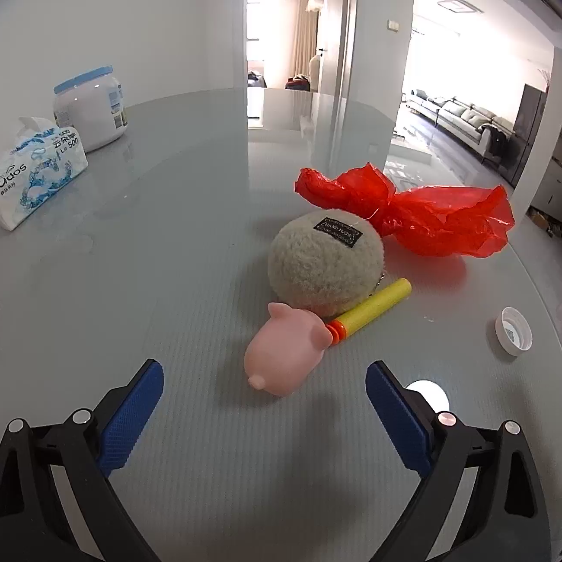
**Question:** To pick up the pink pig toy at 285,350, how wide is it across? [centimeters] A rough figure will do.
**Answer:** I'd put it at 3 cm.

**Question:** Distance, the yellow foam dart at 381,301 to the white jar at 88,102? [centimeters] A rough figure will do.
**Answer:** That's roughly 52 cm.

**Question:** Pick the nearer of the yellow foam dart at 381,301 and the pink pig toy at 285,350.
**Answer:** The pink pig toy sits closer.

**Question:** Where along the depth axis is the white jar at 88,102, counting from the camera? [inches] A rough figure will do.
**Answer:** I'd say 12 in.

